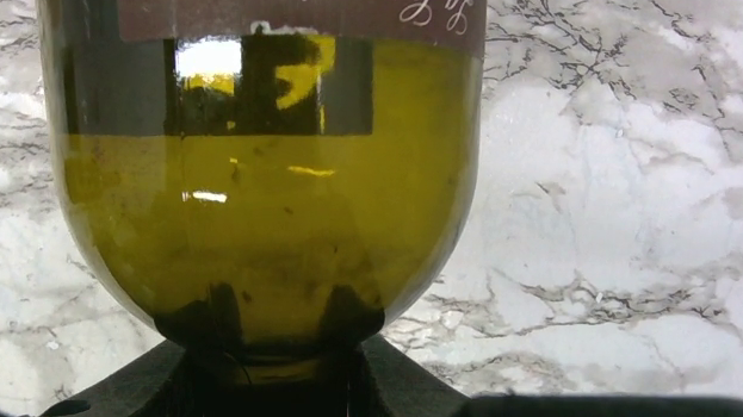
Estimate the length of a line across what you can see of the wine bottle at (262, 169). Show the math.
Real span ≈ 7.7 cm
Endpoints: (57, 169), (476, 169)
Span in pixels = 476 - 57 = 419 px
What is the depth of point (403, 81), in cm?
8.1
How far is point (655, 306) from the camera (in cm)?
25.6
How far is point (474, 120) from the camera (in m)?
0.098
